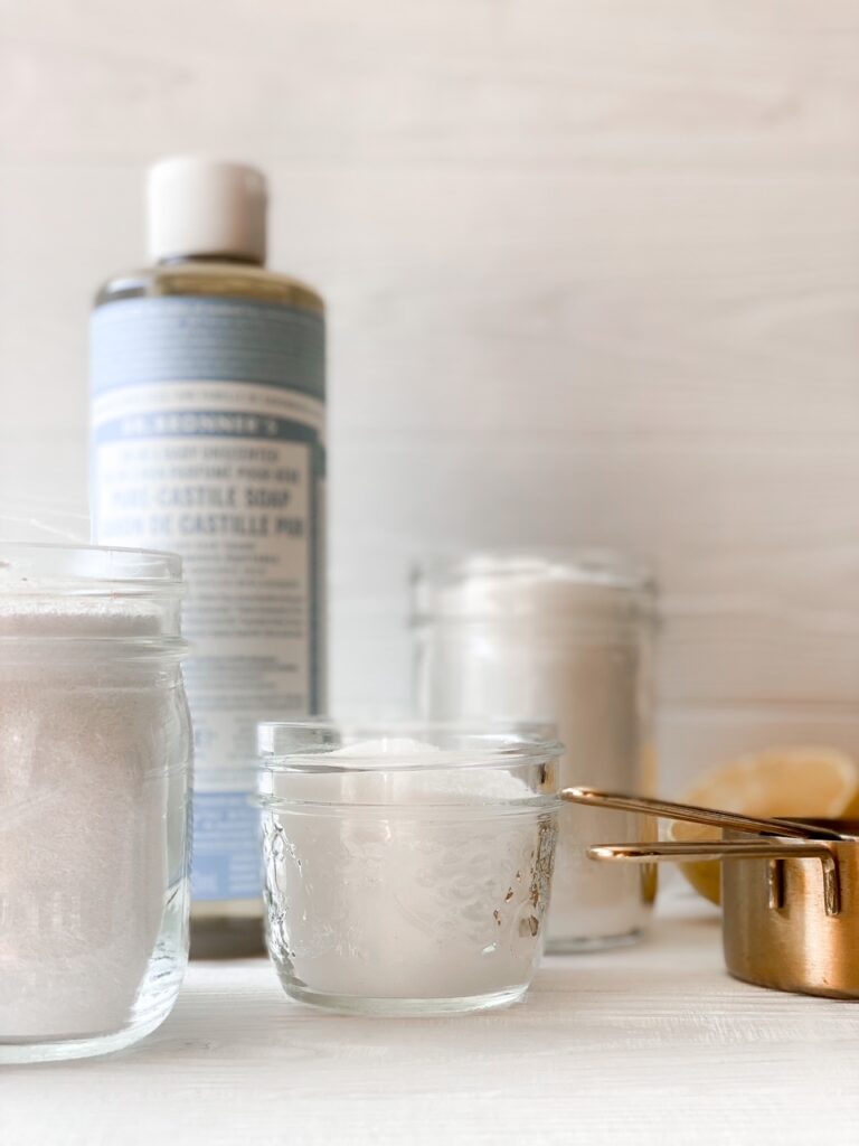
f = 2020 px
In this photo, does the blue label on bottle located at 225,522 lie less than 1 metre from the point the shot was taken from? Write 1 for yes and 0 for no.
1

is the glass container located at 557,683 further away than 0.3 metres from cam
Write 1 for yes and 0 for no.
1

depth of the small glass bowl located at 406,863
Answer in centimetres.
45.9

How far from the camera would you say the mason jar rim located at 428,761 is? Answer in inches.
18.5

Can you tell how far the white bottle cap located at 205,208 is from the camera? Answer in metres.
0.543

